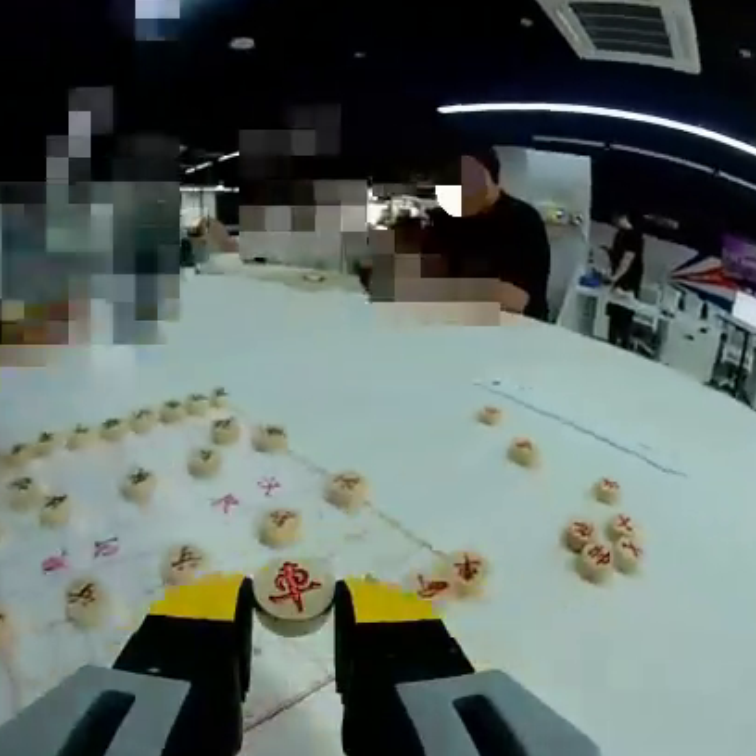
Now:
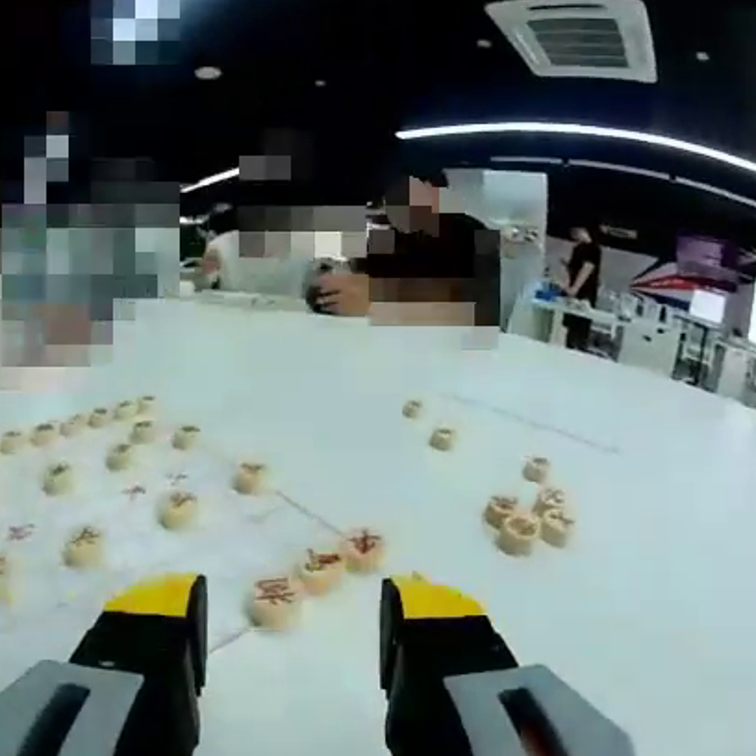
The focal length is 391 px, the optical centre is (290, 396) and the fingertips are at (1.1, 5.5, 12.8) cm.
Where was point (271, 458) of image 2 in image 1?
[365, 467]
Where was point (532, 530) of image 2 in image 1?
[607, 558]
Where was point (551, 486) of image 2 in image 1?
[622, 512]
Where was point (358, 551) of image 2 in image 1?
[462, 577]
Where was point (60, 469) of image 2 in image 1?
[140, 477]
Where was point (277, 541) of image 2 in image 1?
[379, 563]
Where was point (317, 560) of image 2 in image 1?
[428, 587]
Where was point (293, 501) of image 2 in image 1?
[387, 516]
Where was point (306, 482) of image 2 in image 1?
[400, 492]
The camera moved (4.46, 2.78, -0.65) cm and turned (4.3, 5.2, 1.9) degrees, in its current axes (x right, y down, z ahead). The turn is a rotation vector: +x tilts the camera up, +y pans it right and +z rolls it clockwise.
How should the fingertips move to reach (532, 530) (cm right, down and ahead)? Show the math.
Match in image 1: (607, 558)
Lens distortion: too large to triangulate
Depth ≈ 19.3 cm
Right of the camera ≈ 14.5 cm
Down from the camera ≈ 8.1 cm
From the fingertips = (right, down, depth) - fingertips = (14.5, 8.1, 19.3) - (1.1, 5.5, 12.8) = (13.4, 2.6, 6.5) cm
Between the fingers? no
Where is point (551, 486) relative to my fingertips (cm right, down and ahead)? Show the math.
Match in image 1: (622, 512)
Lens distortion: too large to triangulate
Depth ≈ 25.1 cm
Right of the camera ≈ 20.4 cm
Down from the camera ≈ 7.1 cm
From the fingertips = (right, down, depth) - fingertips = (20.4, 7.1, 25.1) - (1.1, 5.5, 12.8) = (19.3, 1.6, 12.3) cm
Between the fingers? no
